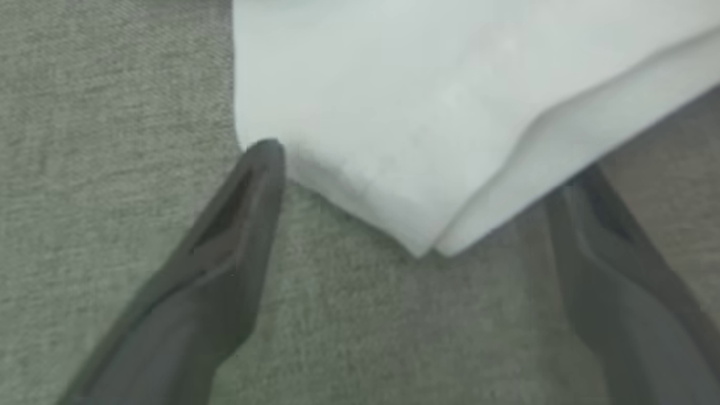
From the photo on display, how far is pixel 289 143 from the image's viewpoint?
0.369ft

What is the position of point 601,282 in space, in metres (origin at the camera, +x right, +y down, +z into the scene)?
(0.031, 0.010, 0.080)

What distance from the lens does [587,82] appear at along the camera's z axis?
0.084 meters

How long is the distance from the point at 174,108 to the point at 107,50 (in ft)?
0.075

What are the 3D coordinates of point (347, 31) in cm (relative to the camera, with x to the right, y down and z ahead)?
(-0.2, -3.1, 11.3)

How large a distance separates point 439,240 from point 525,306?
0.71 inches

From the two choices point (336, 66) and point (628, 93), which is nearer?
point (628, 93)

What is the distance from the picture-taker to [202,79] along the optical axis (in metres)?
0.126

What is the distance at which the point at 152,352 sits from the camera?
7.4 centimetres

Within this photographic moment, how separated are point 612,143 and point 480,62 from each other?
0.023 m

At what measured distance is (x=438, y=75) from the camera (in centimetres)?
9.5

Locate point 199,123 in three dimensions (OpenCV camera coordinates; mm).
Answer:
(-30, -15, 122)

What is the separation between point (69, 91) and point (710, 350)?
0.396ft

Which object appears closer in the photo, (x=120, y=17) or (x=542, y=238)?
(x=542, y=238)

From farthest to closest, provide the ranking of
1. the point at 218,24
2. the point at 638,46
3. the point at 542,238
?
1. the point at 218,24
2. the point at 542,238
3. the point at 638,46

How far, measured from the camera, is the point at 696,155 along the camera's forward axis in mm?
108

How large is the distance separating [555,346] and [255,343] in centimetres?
4.8

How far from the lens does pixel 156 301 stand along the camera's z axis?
0.079m

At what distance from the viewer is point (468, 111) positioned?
3.57 inches

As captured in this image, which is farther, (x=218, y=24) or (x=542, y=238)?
(x=218, y=24)

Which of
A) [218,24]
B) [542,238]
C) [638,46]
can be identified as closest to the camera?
[638,46]

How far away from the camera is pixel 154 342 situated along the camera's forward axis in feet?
0.245
